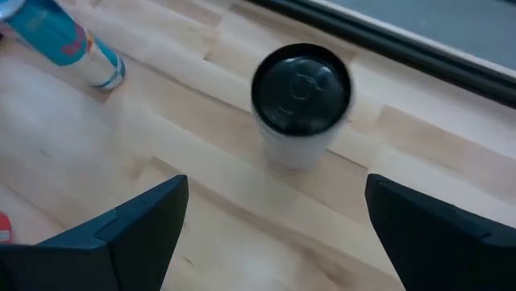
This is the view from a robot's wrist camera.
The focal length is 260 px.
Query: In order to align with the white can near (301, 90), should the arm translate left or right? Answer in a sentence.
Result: To center on the white can near (301, 90), the arm must translate right.
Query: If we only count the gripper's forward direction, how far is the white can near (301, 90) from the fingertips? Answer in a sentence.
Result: The fingertips would draw level with the white can near (301, 90) after a forward move of 0.046 meters.
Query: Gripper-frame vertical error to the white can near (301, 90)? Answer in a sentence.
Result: In the gripper frame, the vertical correction needed to align with the white can near (301, 90) is 0.034 meters up.
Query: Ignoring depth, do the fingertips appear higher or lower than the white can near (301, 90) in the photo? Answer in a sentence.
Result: The fingertips are lower in the photo.
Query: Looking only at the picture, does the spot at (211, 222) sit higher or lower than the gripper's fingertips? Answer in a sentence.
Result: The spot at (211, 222) is lower in the picture.
